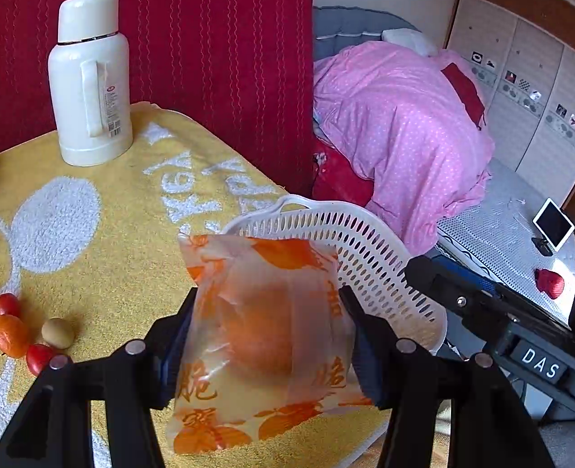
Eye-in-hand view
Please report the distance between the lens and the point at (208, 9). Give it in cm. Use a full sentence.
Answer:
The z-distance from the camera to the point at (208, 9) is 64.0 centimeters.
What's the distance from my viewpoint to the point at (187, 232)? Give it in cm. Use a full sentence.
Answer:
In camera coordinates, the point at (187, 232) has a depth of 28.5 centimeters.
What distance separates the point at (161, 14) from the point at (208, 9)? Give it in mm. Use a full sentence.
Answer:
The vector from the point at (161, 14) to the point at (208, 9) has a length of 159 millimeters.
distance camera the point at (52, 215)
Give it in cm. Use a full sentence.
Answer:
The estimated depth of the point at (52, 215) from the camera is 24.3 centimeters.
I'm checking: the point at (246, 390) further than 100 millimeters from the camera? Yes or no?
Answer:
No
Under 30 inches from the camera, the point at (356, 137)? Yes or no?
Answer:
No
